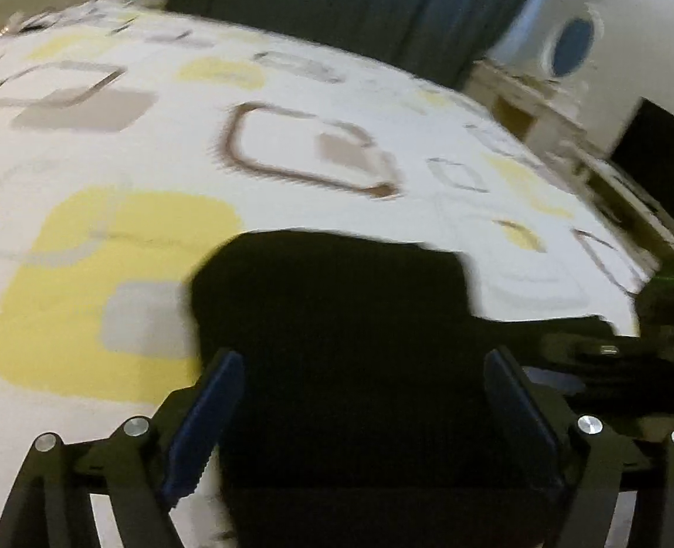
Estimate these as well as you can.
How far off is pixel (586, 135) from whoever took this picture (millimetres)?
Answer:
1947 mm or so.
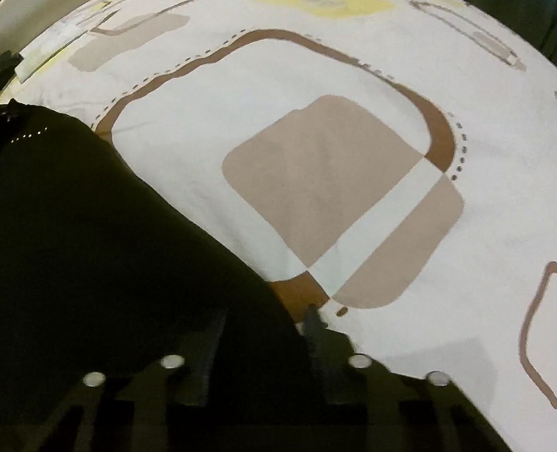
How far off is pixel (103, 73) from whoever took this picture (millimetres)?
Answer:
217 mm or so.
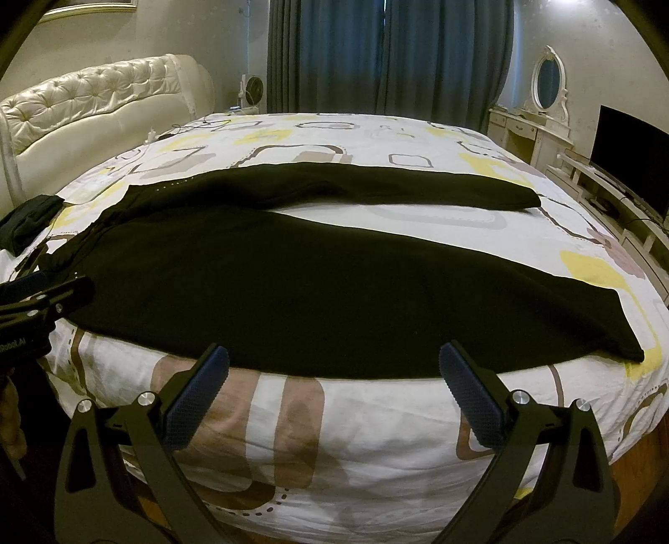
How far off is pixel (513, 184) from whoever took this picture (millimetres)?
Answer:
404 mm or so.
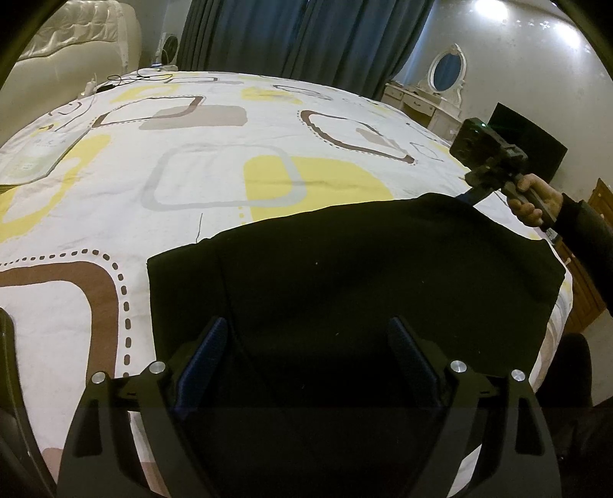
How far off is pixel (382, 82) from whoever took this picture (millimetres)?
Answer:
2452 mm or so.
